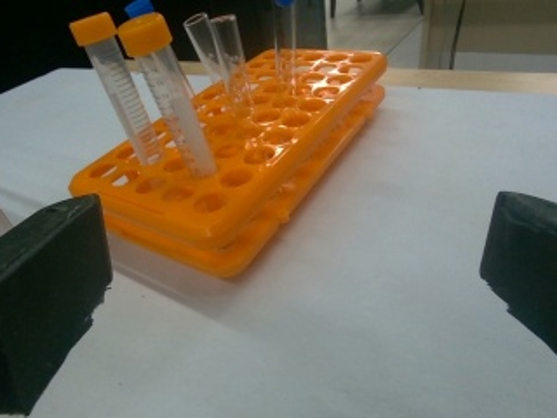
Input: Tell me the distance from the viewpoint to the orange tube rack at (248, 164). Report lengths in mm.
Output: 215 mm
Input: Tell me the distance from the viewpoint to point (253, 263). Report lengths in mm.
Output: 222 mm
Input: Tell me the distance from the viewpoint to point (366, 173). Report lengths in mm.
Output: 277 mm
